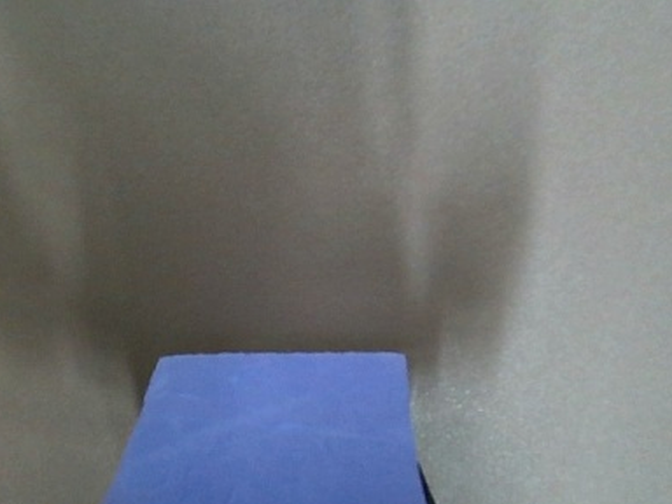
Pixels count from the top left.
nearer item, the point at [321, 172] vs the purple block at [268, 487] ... the purple block at [268, 487]
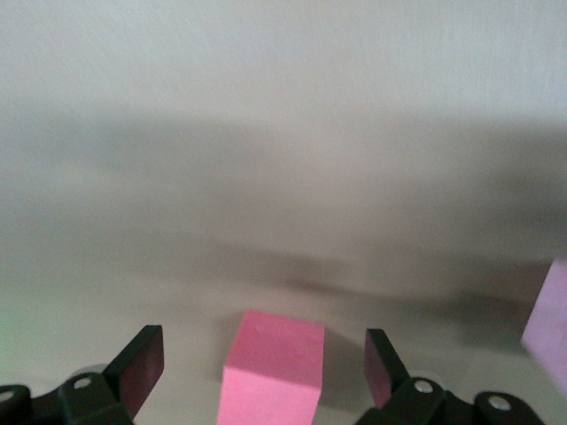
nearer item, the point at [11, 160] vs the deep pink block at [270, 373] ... the deep pink block at [270, 373]
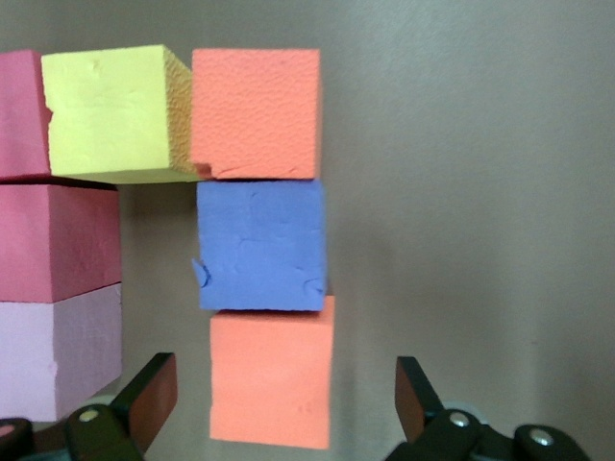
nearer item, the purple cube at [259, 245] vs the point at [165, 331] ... the purple cube at [259, 245]
